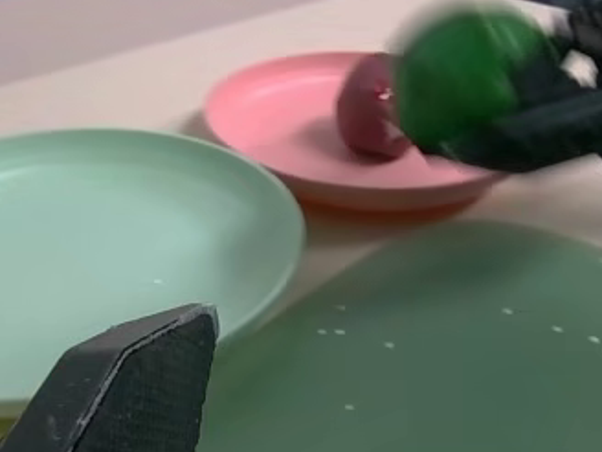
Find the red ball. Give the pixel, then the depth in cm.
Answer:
(369, 105), 38.9 cm

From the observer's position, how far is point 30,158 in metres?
0.382

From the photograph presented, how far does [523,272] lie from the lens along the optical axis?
317 mm

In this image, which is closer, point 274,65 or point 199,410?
point 199,410

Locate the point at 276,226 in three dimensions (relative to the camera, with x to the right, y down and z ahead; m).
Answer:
(-0.010, 0.001, 0.331)

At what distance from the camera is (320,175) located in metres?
0.394

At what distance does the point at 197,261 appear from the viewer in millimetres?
326

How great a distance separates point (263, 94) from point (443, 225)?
0.171 m

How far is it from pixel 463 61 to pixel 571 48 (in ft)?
0.237

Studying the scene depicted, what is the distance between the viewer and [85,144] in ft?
1.274

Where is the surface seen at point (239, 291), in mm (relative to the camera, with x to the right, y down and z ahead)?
(-24, 27, 301)

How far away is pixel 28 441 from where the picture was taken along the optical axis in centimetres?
6.7

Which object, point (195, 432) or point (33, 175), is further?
point (33, 175)

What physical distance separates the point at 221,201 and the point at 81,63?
247 mm

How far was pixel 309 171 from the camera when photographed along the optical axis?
0.395 meters

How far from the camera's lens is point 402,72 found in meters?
0.278

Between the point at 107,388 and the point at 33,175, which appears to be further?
the point at 33,175

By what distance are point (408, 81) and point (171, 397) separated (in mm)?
210
